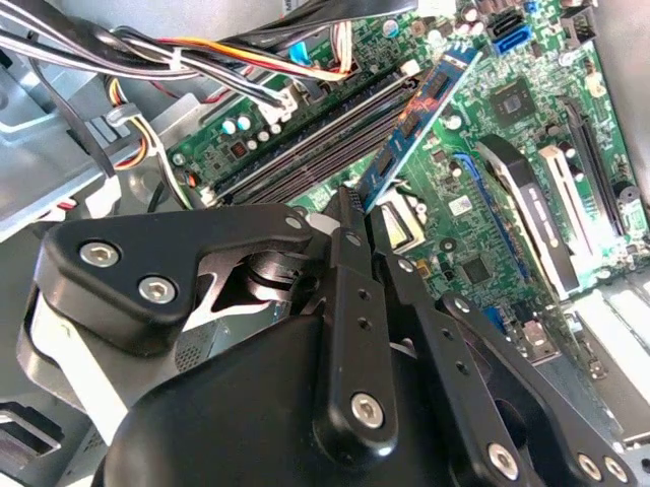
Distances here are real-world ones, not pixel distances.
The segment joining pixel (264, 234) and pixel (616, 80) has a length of 0.229 meters.
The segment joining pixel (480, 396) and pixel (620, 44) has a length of 0.215 meters.
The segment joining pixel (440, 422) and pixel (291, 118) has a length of 0.196 meters.
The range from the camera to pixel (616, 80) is 0.220 meters.
